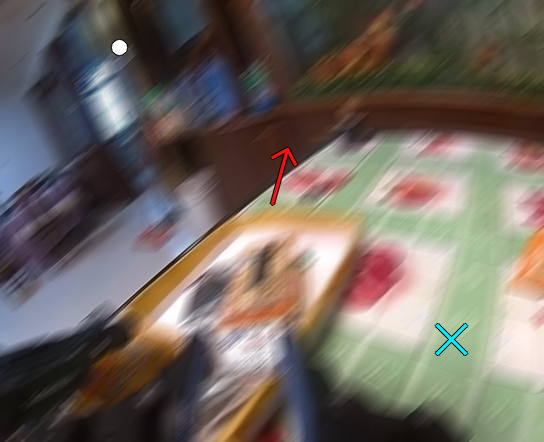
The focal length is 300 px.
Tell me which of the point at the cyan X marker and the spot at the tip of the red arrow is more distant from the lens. the spot at the tip of the red arrow
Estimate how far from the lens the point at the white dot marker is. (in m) 1.68 meters
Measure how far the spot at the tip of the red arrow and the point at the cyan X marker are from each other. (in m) 1.46 meters
